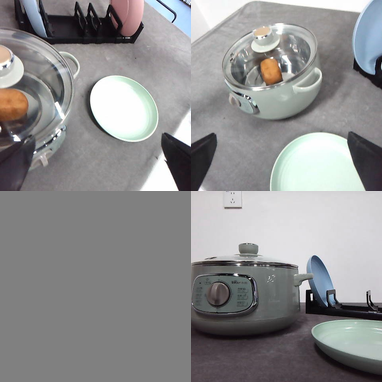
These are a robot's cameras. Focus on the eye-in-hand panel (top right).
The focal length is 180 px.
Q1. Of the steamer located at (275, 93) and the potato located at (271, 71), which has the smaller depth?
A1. The steamer

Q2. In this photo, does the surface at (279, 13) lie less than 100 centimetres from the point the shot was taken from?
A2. Yes

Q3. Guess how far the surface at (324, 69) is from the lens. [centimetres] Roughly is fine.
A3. 56 centimetres

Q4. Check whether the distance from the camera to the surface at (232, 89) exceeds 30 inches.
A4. No

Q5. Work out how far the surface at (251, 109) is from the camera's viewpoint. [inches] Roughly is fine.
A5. 17 inches

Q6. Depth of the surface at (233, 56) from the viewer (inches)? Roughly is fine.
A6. 19 inches

